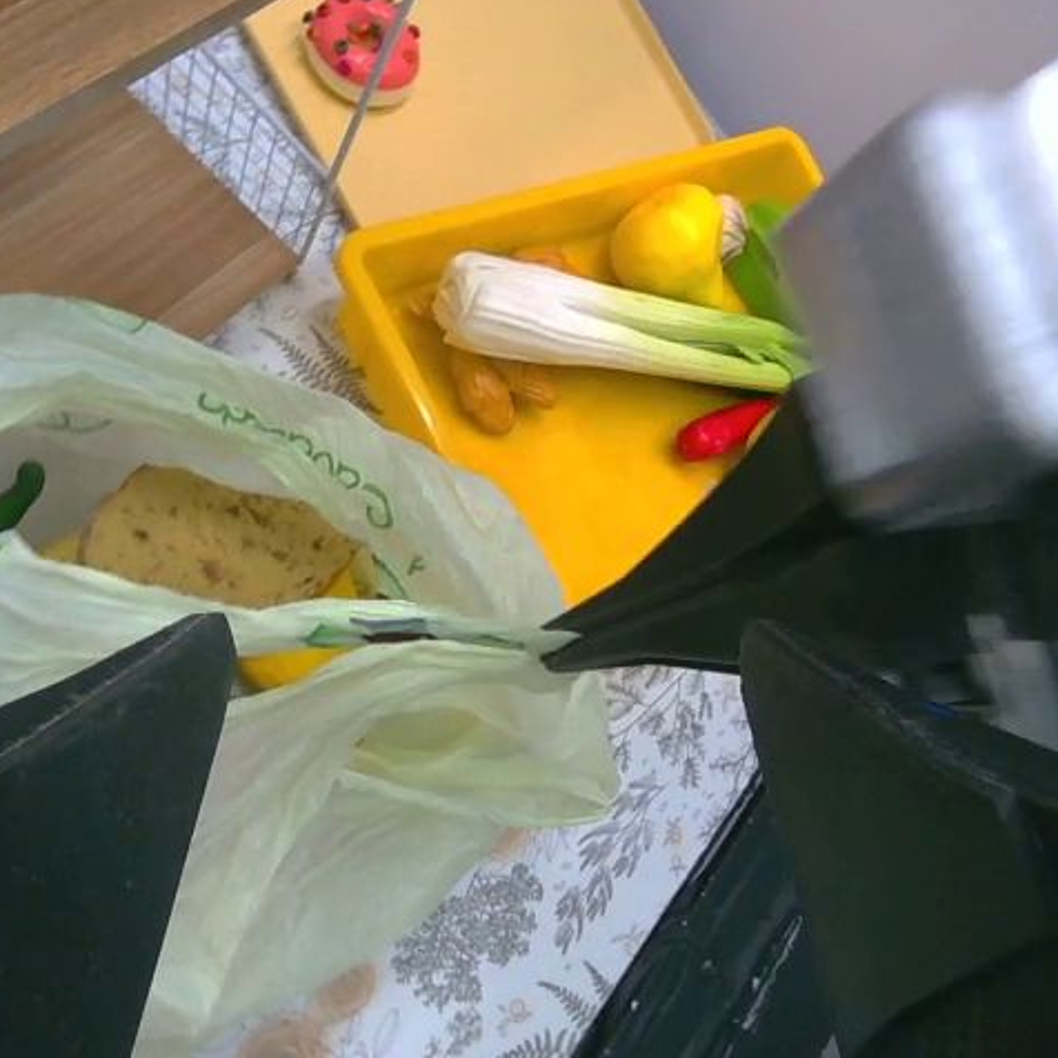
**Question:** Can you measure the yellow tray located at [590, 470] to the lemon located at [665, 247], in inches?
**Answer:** 5.5 in

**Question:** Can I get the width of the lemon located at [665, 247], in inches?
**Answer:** 2.6 in

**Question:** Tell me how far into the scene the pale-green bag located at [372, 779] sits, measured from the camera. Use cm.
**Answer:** 32.1 cm

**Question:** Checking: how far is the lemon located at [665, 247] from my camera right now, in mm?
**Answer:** 521 mm

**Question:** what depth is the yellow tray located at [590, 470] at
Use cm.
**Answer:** 52.6 cm

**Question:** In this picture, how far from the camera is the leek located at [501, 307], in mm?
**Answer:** 445 mm

